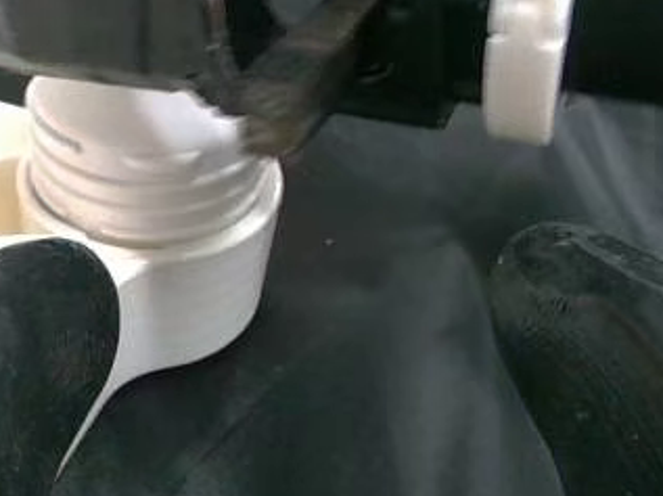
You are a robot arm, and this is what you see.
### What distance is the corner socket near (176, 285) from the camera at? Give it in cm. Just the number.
14.7

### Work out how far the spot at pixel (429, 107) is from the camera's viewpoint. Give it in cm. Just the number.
12.0

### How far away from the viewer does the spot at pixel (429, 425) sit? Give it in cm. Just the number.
16.3

